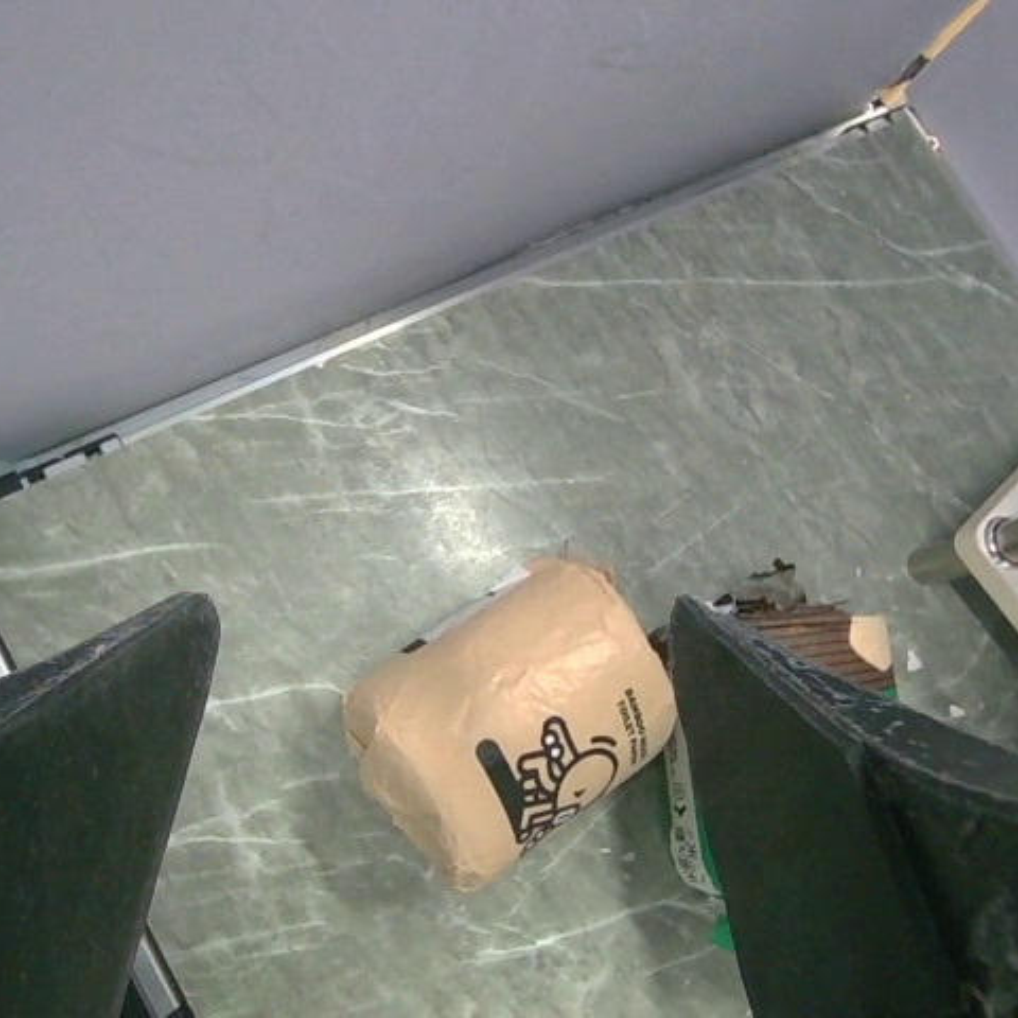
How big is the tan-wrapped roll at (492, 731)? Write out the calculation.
True size ≈ 12.5 cm
Edge pixels: (387, 807), (639, 627)
Apparent size = √((639 - 387)² + (807 - 627)²) = 310 px
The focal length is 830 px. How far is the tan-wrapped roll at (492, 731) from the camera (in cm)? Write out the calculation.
Distance from the camera = focal length × true size / apparent size = 830 × 12.5 / 310 = 33.5 cm
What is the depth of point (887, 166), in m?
0.614
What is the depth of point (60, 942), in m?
0.087
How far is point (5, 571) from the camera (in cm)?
39.0
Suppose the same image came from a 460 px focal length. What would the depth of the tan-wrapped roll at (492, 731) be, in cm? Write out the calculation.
Distance from the camera = focal length × true size / apparent size = 460 × 12.5 / 310 = 18.5 cm
